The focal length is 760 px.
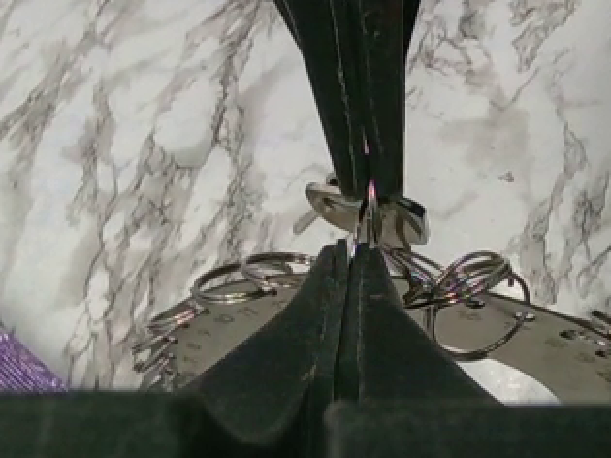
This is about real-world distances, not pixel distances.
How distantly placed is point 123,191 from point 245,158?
0.276 feet

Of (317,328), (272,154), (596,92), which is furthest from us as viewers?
(272,154)

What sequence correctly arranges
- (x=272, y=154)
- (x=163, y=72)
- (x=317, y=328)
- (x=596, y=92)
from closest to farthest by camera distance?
(x=317, y=328), (x=596, y=92), (x=272, y=154), (x=163, y=72)

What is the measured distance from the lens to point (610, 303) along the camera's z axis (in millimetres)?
356

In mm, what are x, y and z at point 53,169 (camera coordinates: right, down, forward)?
(-172, -41, 539)

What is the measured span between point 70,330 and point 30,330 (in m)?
0.028

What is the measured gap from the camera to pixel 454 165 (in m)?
0.429

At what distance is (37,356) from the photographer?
0.454 metres

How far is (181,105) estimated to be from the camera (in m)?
0.533

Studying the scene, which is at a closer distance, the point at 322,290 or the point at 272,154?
the point at 322,290

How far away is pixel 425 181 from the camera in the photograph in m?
0.430

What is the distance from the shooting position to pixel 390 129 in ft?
0.440

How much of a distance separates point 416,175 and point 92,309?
20.3 centimetres

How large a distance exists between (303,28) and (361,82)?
0.014 metres

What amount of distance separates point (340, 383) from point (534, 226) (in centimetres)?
32.8

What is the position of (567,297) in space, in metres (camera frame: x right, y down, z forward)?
(0.129, 0.034, 0.365)

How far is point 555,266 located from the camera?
0.376m

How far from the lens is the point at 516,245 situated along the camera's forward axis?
389mm

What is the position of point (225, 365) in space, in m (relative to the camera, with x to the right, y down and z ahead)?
(-0.009, 0.016, 0.092)

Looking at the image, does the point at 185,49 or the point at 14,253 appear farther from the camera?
the point at 185,49

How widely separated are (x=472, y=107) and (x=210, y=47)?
211mm

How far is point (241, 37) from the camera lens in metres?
0.553

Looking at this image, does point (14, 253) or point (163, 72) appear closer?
point (14, 253)
